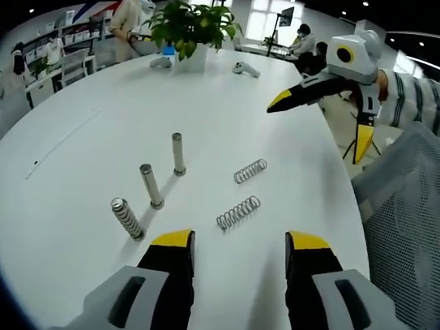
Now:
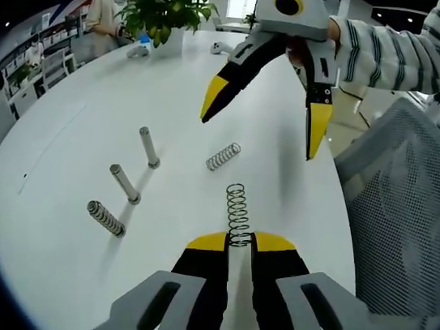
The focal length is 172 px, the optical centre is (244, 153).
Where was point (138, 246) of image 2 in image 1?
hidden
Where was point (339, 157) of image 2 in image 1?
[354, 180]
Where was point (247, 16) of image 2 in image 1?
[266, 39]
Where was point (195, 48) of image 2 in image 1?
[217, 65]
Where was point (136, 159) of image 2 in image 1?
[161, 165]
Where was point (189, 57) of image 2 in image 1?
[211, 73]
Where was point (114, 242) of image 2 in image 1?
[131, 245]
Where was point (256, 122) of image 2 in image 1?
[280, 142]
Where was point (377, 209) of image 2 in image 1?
[391, 227]
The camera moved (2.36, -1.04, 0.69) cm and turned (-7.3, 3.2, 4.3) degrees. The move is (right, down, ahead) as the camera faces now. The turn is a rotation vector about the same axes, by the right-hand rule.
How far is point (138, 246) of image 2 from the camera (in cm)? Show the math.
Same point in image 1: hidden, so can't triangulate
Depth by eye ~ 13.1 cm
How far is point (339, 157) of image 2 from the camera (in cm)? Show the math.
Same point in image 1: (354, 180)
Lens distortion: too large to triangulate
Depth by eye ~ 26.3 cm
